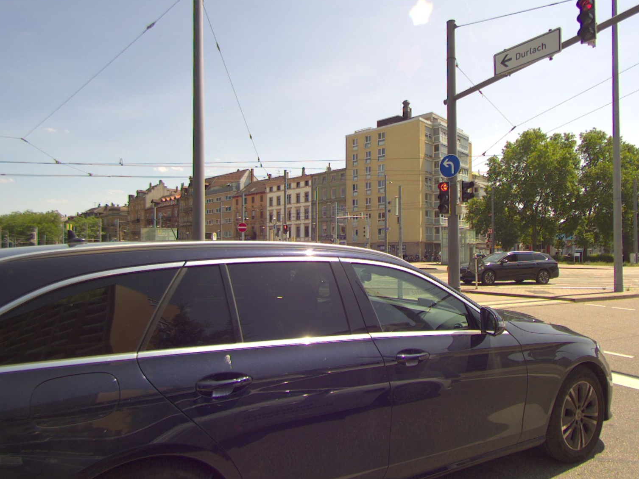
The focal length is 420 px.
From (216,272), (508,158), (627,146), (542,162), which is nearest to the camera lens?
(216,272)

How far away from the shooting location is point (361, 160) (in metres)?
76.0

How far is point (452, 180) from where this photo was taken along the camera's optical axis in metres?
74.5

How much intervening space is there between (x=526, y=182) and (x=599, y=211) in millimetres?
17917

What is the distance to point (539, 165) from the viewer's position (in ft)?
189

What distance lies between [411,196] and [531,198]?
19313 millimetres

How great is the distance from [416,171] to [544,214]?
24.8 metres

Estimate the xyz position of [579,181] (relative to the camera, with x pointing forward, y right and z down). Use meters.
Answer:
(60.65, 37.87, -8.04)

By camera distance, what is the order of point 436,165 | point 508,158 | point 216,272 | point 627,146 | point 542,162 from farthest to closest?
1. point 627,146
2. point 508,158
3. point 542,162
4. point 436,165
5. point 216,272

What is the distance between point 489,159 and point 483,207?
26.9 ft

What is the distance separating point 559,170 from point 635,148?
24228 millimetres

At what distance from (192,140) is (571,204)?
68584mm

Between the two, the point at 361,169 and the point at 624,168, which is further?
the point at 361,169

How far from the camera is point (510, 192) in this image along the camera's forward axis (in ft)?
207

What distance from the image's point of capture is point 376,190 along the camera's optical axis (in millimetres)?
73851

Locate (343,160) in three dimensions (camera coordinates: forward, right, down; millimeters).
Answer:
(78906, 4555, -14335)

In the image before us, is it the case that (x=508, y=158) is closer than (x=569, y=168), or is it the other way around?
(x=569, y=168)

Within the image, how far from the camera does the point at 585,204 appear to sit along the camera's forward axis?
218ft

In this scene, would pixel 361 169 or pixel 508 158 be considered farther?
pixel 361 169

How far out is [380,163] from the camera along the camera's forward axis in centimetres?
7393

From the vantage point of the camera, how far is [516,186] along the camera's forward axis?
71597 millimetres

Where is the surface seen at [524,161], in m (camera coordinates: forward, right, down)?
(61.57, 30.19, -10.97)

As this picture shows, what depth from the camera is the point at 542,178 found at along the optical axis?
58.8 meters
